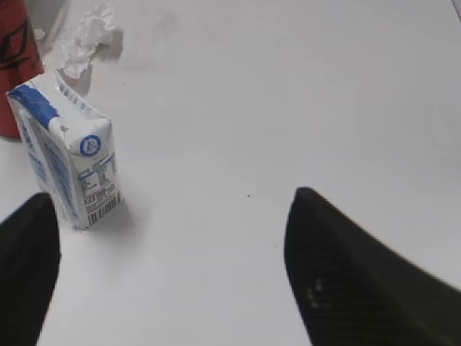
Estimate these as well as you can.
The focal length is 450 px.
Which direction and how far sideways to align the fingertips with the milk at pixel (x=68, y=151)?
Best guess: 0.059 meters to the left.
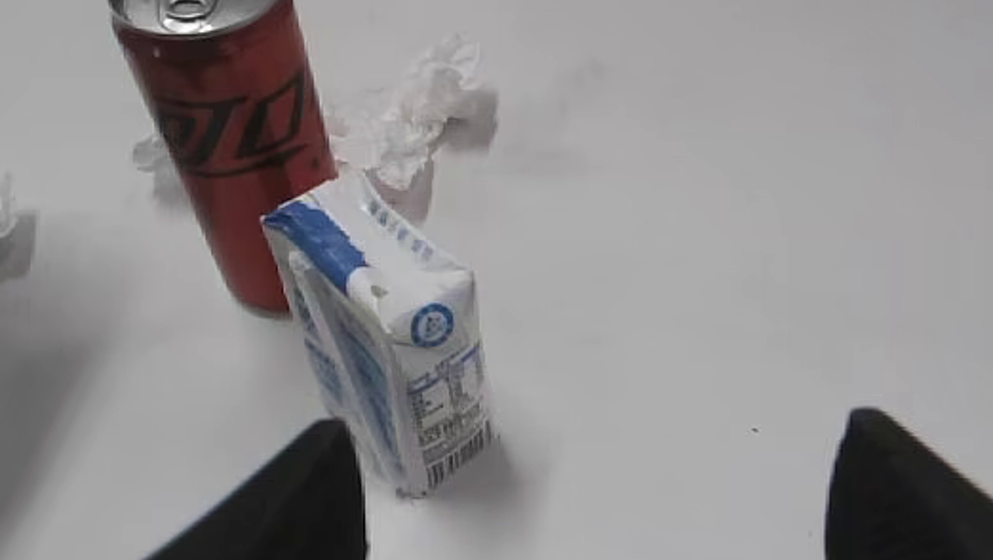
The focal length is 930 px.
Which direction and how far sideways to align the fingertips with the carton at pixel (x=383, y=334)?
Best guess: 0.060 meters to the left.
